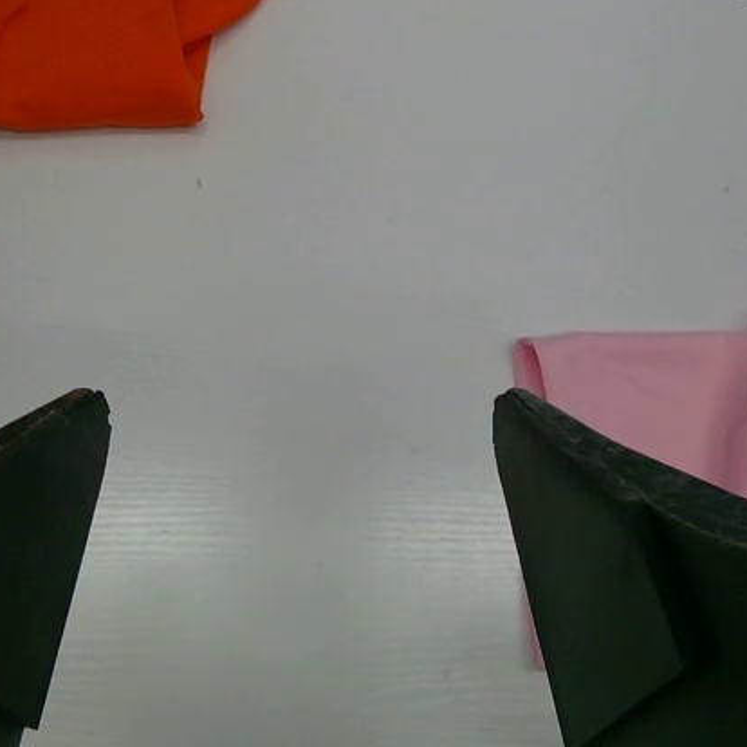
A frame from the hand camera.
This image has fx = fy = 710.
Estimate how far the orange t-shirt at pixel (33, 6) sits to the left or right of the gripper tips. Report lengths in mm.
Should be 167mm to the left.
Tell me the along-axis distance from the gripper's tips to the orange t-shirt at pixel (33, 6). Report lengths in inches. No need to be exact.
13in.
